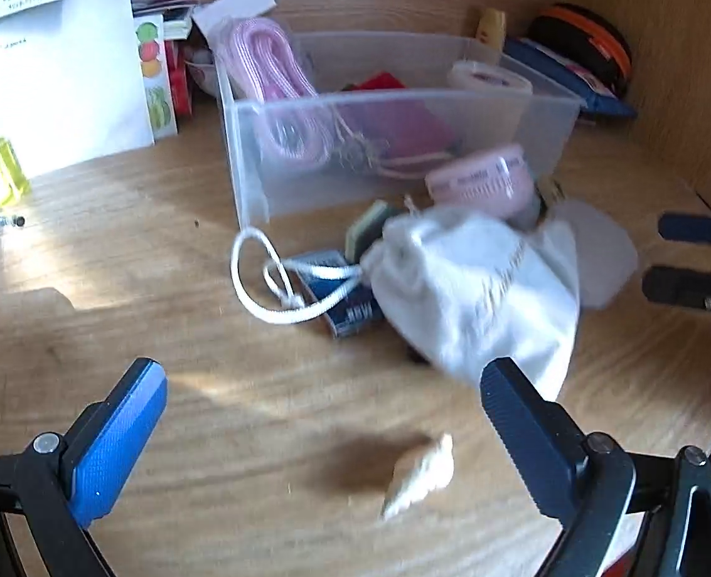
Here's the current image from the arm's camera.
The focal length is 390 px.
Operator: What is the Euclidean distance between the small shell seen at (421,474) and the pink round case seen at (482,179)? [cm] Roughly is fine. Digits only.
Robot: 14
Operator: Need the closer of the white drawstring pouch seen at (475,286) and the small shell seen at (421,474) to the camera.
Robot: small shell
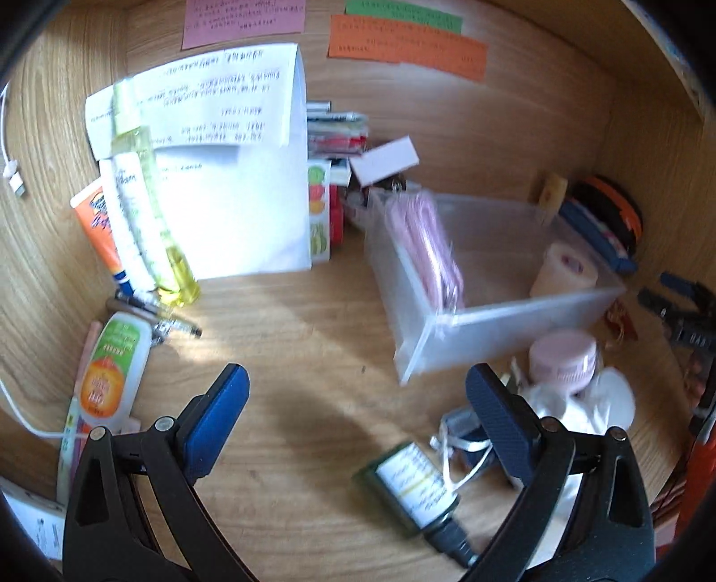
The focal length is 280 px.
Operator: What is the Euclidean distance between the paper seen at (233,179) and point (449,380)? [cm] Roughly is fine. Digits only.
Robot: 25
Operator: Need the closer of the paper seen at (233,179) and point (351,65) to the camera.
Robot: paper seen at (233,179)
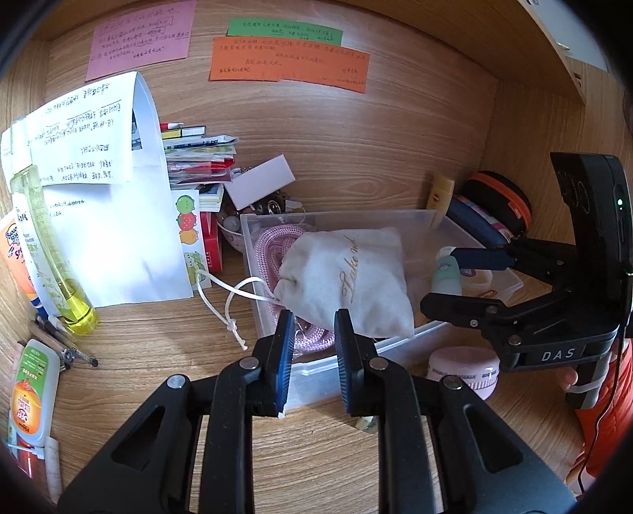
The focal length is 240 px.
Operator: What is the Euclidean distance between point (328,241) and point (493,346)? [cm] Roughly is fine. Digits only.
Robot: 12
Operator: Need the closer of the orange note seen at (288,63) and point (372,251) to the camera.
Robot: point (372,251)
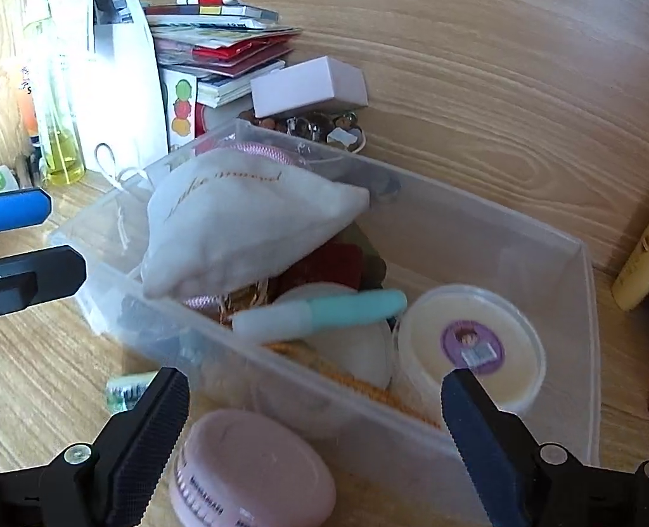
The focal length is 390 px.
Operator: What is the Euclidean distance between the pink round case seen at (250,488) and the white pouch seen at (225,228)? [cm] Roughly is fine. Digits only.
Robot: 10
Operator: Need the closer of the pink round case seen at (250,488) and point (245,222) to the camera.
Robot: pink round case seen at (250,488)
